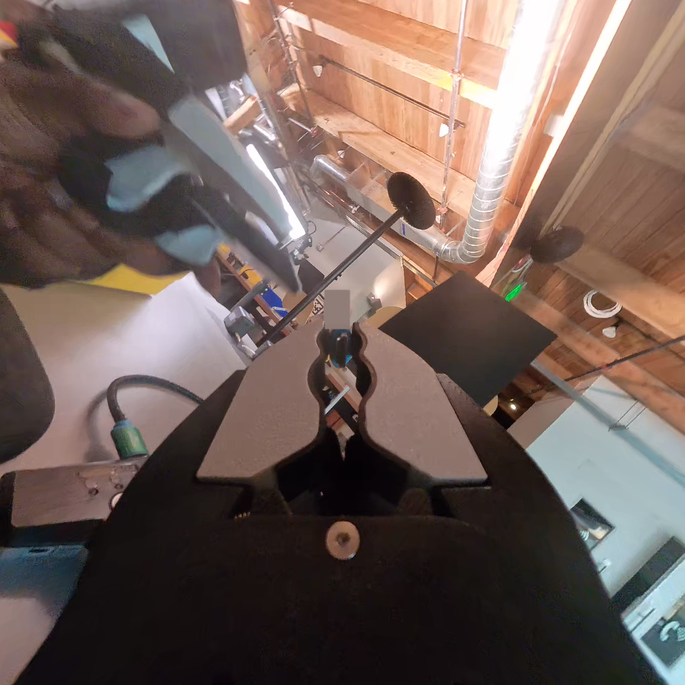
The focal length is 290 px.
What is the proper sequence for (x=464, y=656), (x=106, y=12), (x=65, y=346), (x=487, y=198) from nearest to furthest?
(x=464, y=656) → (x=106, y=12) → (x=65, y=346) → (x=487, y=198)

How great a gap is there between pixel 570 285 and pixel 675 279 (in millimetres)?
975

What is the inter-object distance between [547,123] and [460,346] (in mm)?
2428

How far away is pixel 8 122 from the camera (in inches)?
4.45

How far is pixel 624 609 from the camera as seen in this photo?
3345 mm

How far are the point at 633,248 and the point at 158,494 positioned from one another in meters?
3.768

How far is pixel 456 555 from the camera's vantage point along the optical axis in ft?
0.158

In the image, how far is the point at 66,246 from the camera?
0.455ft

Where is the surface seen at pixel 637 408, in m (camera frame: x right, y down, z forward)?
(3.928, 0.876, 3.824)

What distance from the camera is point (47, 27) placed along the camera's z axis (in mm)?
117

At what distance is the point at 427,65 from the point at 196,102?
129.92 inches

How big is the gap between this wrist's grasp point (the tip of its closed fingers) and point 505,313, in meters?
0.703

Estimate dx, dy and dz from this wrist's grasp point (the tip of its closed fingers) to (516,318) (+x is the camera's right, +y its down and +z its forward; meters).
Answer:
(0.428, -0.050, 0.562)

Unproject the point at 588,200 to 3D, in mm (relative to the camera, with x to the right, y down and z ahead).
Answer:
(2216, -1283, 2593)

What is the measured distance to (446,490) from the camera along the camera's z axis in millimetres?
62

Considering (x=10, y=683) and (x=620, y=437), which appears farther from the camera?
(x=620, y=437)

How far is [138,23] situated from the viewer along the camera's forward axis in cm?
14.9

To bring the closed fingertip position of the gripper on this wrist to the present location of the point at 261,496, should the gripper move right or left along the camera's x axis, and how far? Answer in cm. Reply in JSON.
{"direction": "left", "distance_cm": 1.7}

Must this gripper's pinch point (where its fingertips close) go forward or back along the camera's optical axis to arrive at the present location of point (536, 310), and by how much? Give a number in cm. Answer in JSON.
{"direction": "forward", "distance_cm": 385.8}

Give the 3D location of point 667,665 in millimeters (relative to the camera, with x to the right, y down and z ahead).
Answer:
(3546, 3522, 3137)

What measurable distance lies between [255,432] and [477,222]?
3.097 meters

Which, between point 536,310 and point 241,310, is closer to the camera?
point 241,310

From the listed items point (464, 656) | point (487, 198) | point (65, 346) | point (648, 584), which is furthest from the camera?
point (648, 584)

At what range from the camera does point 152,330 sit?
0.417m

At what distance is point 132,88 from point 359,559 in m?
0.165

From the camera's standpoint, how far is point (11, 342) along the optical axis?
0.644ft

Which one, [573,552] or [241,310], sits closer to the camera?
[573,552]
